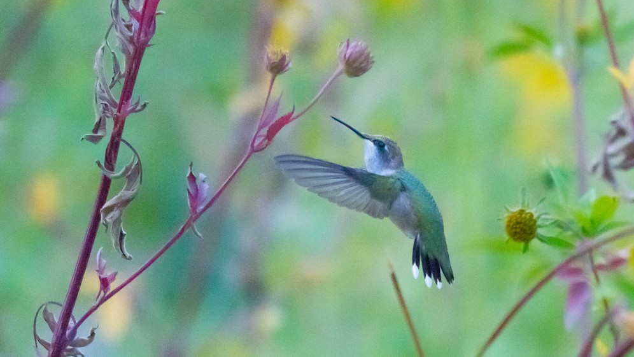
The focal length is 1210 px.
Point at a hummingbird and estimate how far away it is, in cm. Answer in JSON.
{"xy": [380, 197], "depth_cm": 55.1}
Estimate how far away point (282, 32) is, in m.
0.782
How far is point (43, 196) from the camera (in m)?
0.777
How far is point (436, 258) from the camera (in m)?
0.534
